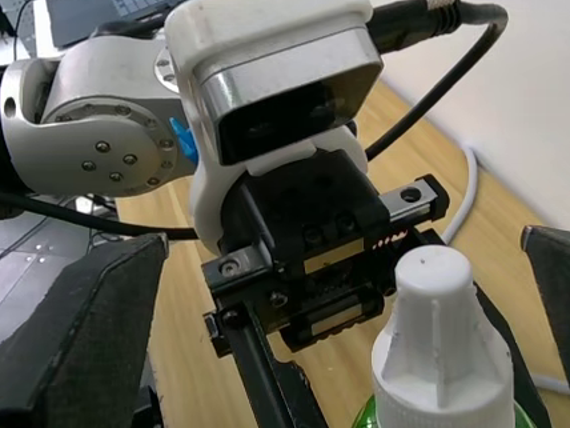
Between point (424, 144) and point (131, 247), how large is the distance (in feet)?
1.463

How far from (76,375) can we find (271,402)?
0.263ft

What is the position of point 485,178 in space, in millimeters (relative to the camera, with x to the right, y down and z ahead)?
(176, -32, 451)

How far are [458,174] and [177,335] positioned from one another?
0.278 meters

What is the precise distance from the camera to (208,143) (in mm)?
145

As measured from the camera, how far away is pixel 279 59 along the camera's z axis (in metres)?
0.109

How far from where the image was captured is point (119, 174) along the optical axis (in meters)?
0.227

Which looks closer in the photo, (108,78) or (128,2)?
(108,78)

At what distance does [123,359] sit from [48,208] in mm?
161

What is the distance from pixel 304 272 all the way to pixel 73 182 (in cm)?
12.5

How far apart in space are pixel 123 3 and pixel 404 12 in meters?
0.961

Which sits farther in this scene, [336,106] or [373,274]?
[373,274]

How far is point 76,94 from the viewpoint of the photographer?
0.202m

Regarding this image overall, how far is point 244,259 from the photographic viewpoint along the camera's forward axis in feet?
0.519

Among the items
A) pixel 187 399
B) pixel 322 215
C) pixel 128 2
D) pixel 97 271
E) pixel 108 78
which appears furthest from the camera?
pixel 128 2

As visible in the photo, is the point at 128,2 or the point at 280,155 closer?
the point at 280,155

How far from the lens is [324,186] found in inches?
6.38

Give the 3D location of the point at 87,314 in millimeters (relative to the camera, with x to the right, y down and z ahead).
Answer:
(-26, 13, 71)

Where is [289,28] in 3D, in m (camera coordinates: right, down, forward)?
(0.001, -0.039, 0.109)

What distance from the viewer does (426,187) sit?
0.167 metres

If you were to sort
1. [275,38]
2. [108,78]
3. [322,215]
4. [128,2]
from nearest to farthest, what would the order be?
1. [275,38]
2. [322,215]
3. [108,78]
4. [128,2]

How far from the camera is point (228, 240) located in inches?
7.34

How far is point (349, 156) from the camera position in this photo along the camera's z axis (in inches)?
6.88
